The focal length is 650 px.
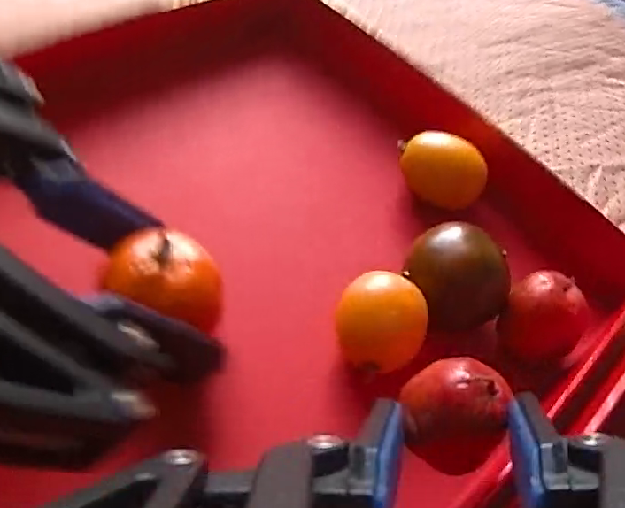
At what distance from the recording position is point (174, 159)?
273 mm

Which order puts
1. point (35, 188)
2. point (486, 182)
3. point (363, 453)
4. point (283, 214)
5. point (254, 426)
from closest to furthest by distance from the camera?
point (363, 453) < point (35, 188) < point (254, 426) < point (283, 214) < point (486, 182)

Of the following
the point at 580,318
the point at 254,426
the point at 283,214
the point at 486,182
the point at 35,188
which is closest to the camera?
the point at 35,188

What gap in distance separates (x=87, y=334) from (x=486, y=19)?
1.173 ft

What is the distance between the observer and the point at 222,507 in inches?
3.49

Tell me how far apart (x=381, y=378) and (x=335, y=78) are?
0.17 m

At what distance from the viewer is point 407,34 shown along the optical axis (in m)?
0.38

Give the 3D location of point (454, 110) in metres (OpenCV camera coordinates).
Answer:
(0.065, -0.067, 0.297)

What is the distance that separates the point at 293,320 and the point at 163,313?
0.188ft

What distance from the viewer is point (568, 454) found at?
0.323 ft

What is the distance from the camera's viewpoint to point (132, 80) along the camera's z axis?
296mm

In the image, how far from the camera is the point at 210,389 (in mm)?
211

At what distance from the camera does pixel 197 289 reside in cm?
19.7

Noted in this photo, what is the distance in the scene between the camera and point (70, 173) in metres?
0.19

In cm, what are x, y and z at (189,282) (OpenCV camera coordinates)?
(-3.7, 0.8, 19.5)

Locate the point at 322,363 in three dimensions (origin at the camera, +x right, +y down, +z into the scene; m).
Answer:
(0.003, 0.037, 0.225)

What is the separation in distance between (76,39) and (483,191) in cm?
19.7

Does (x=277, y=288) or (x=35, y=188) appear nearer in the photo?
(x=35, y=188)

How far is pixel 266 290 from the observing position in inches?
9.45

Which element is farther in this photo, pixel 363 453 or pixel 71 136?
pixel 71 136

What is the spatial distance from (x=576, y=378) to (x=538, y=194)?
104 mm

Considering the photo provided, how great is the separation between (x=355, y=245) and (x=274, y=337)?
2.22 inches

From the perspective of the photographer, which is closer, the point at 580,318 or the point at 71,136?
the point at 580,318
